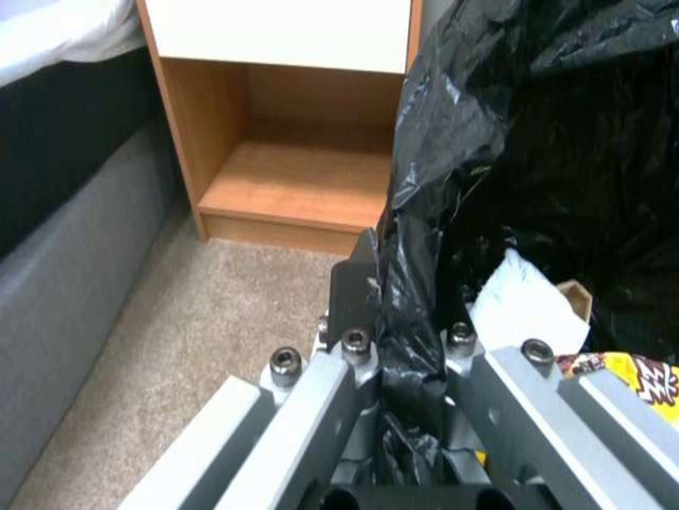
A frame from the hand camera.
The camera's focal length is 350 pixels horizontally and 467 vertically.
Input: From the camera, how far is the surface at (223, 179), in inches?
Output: 26.7 in
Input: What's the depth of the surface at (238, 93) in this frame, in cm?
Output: 74.5 cm
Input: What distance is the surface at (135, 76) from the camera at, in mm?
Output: 519 mm
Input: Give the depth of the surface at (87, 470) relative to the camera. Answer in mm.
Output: 419 mm
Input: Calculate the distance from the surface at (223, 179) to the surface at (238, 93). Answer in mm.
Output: 166 mm
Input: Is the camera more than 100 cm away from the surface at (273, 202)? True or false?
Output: False
